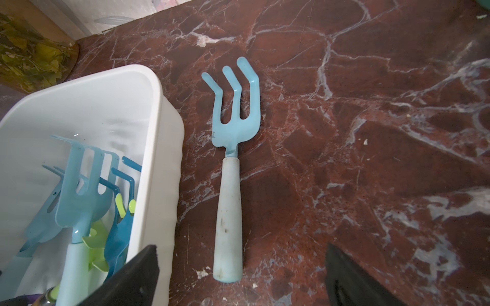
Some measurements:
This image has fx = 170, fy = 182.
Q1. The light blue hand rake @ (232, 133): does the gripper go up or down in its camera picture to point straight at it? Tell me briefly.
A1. In the picture, up.

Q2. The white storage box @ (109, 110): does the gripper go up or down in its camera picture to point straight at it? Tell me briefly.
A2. In the picture, up.

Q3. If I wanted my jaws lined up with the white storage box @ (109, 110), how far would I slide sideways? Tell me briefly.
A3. Roughly 0.174 meters left.

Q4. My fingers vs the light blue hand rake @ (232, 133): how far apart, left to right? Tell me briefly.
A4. Around 0.010 meters left.

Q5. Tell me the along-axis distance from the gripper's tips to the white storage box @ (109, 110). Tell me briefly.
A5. About 0.164 meters.

